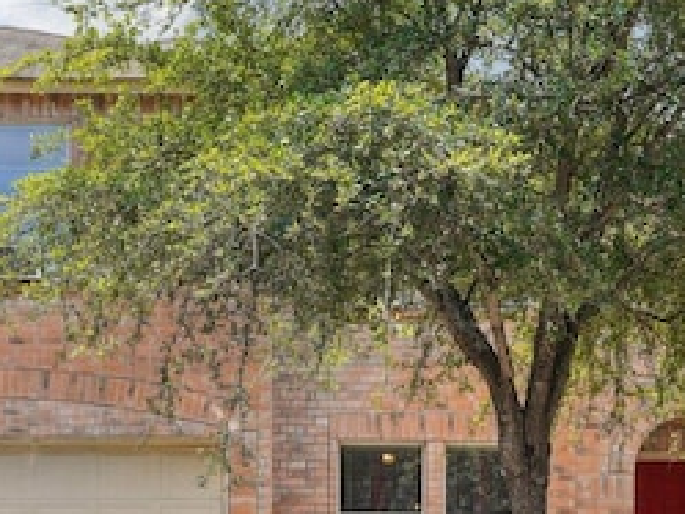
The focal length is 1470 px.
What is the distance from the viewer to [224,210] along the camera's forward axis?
23.7 feet

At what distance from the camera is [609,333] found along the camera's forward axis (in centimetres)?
1016

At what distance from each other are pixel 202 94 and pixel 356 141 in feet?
8.90

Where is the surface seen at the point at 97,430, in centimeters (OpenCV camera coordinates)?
(-227, 161, 1349)

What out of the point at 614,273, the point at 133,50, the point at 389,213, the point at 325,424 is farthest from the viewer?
the point at 325,424

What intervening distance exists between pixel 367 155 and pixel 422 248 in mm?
560

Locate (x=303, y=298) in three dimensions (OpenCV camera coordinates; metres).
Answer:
(-0.20, 0.21, 7.41)

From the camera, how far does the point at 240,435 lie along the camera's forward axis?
1339 centimetres

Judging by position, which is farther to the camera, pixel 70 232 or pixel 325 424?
pixel 325 424

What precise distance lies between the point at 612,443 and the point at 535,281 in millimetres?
7290

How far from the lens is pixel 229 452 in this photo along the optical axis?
13.4 m

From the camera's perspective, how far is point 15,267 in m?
9.96

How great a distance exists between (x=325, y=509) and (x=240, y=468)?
4.66 feet

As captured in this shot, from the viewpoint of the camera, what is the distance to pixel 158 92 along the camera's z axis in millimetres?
10747

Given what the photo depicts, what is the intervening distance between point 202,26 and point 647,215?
11.2 ft

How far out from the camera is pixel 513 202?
7439mm

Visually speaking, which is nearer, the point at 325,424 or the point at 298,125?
the point at 298,125

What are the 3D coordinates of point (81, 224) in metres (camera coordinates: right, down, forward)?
(-1.67, -0.21, 9.37)

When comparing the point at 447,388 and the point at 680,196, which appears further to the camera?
the point at 447,388

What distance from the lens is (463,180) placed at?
7.11 metres

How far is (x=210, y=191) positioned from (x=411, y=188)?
1.07 metres

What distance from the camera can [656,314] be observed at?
31.6 feet

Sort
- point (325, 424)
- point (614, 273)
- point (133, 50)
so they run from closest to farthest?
point (614, 273) < point (133, 50) < point (325, 424)
